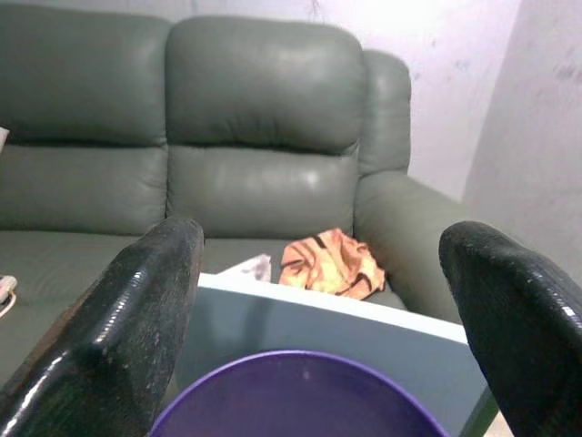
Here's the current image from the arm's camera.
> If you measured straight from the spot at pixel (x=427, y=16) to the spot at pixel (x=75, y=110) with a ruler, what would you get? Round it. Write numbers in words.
forty-two inches
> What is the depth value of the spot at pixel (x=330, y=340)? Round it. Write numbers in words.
seventeen inches
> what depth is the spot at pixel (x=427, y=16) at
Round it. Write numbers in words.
forty-six inches
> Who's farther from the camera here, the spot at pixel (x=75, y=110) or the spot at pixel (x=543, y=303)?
the spot at pixel (x=75, y=110)
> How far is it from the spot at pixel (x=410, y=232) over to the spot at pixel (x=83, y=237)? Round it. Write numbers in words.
thirty-one inches
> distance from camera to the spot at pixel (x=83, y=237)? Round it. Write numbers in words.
thirty-six inches
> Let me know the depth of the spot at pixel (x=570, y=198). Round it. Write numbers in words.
thirty-seven inches
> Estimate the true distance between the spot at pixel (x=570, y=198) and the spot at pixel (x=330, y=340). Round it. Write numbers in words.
thirty-four inches
